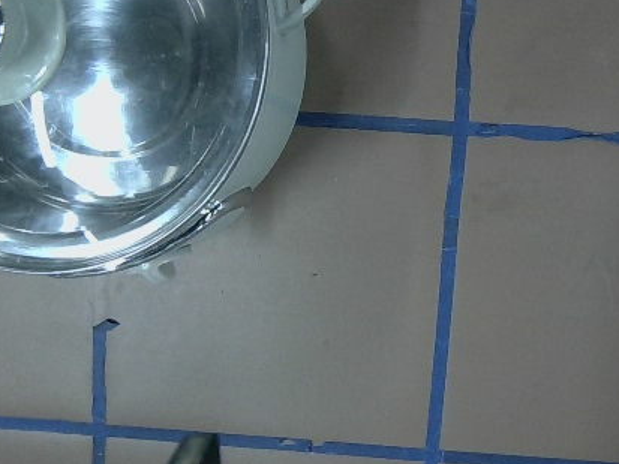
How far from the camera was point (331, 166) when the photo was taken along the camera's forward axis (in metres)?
0.477

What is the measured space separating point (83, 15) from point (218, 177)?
0.131 m

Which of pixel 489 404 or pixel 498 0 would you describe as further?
pixel 489 404

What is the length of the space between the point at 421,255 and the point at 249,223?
0.400 ft

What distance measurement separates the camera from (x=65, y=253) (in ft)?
1.230

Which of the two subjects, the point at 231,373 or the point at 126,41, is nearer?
the point at 126,41

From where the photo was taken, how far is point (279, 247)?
1.617 ft

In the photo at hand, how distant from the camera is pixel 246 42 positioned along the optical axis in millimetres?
345

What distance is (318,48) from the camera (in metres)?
0.462

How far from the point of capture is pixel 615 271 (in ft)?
1.531

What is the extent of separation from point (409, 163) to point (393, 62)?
0.069 metres

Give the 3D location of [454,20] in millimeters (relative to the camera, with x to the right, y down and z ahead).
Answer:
(96, -140, 447)

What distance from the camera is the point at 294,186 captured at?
0.483 metres

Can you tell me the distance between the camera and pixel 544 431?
49.6 cm

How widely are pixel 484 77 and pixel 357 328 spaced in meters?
0.196

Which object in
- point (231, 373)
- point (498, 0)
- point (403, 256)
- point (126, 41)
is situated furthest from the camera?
point (231, 373)

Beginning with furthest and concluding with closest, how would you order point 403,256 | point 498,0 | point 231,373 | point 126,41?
point 231,373
point 403,256
point 498,0
point 126,41

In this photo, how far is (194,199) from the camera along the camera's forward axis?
0.363 m

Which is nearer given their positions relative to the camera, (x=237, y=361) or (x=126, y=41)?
(x=126, y=41)

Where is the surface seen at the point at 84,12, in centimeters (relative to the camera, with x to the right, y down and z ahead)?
(-12.6, -12.3, 39.9)

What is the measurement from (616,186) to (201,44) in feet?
0.936

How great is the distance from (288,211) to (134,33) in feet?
0.511

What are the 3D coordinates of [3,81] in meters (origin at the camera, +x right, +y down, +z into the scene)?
(-0.131, -0.065, 0.310)
